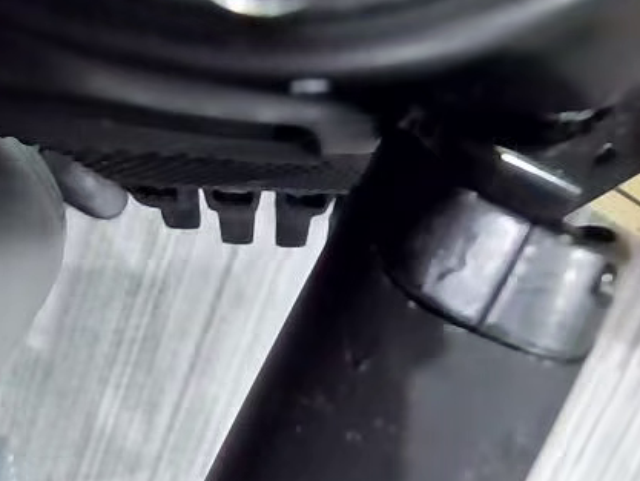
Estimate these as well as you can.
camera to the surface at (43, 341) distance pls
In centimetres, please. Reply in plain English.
The depth of the surface at (43, 341) is 55.3 centimetres.
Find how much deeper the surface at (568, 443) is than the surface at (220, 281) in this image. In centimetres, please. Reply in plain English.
The extra depth of the surface at (568, 443) over the surface at (220, 281) is 26.0 centimetres.
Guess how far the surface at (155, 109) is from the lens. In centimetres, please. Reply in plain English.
Along the camera's viewing axis, the surface at (155, 109) is 5.0 centimetres out.
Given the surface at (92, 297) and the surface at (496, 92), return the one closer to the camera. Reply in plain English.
Measured from the camera, the closer of the surface at (92, 297) and the surface at (496, 92) is the surface at (496, 92).
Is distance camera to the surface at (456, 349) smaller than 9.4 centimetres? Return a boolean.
true
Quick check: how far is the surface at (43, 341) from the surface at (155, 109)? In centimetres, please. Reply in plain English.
The distance separating the surface at (43, 341) and the surface at (155, 109) is roughly 62.0 centimetres.
